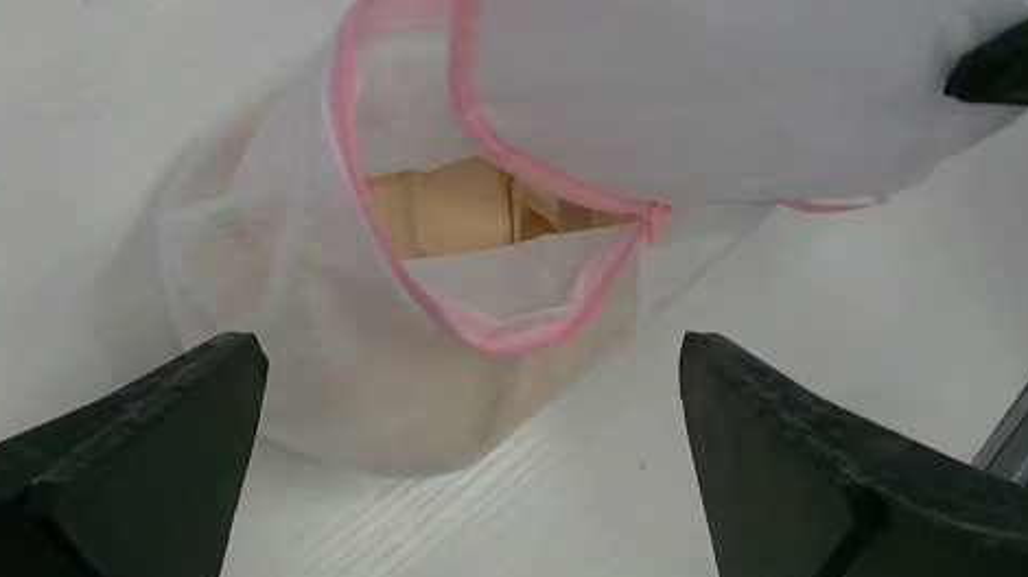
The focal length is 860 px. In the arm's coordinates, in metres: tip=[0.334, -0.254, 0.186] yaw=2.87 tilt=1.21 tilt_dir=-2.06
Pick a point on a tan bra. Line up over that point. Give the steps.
Tan bra: at (456, 206)
Spot straight below the gripper: (242, 415)
Offset right in the picture: about 0.046 m
Offset up in the picture: about 0.062 m
Picture right, in the arm's axes = (cos(yaw), sin(yaw)) = (cos(2.87), sin(2.87)) = (-0.963, 0.268)
Picture up, in the arm's axes = (-sin(yaw), cos(yaw)) = (-0.268, -0.963)
Move = offset right * picture right + offset up * picture up = 0.046 * (-0.963, 0.268) + 0.062 * (-0.268, -0.963) = (-0.061, -0.047) m
New position = tip + move = (0.334, -0.254) + (-0.061, -0.047) = (0.273, -0.301) m
Length of the move = sqrt((-0.061)^2 + (-0.047)^2) = 0.077 m
Already lined up (within 0.02 m)? 0.077 >= 0.02, so no
